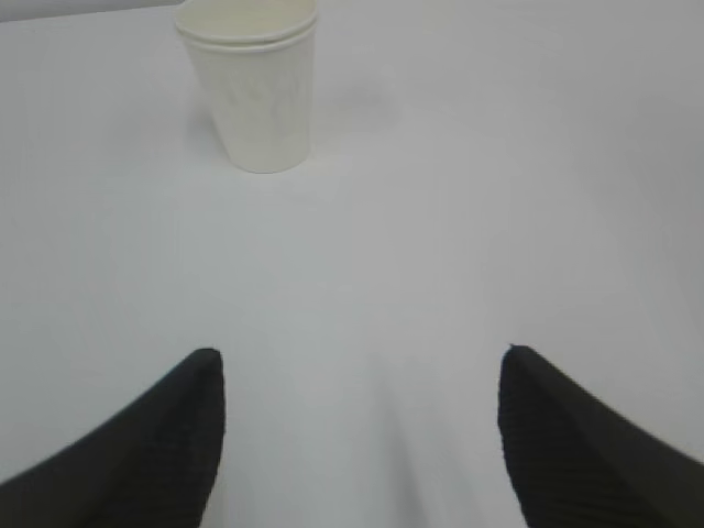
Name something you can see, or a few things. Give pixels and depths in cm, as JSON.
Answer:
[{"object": "paper cup", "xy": [254, 87], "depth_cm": 28.5}]

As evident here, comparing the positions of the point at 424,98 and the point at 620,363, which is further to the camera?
the point at 424,98

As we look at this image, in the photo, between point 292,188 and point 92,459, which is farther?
point 292,188

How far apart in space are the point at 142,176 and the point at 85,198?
0.111 feet

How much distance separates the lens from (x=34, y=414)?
0.715 ft

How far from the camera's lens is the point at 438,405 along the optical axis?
0.22 metres

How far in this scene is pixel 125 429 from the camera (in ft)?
0.27

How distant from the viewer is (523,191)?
31.3cm

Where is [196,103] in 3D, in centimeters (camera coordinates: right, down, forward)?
(-11.1, -10.2, 38.8)

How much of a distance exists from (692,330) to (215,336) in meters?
0.21

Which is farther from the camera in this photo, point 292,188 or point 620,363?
point 292,188

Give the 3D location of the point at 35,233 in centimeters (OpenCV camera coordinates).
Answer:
(-17.0, -0.7, 29.3)

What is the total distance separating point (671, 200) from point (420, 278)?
154mm

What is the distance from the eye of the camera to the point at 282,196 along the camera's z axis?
315 millimetres

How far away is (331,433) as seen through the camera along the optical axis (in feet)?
0.69

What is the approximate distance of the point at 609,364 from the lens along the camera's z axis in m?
0.23

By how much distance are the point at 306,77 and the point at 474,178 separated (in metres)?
0.11

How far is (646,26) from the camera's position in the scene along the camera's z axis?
1.504ft
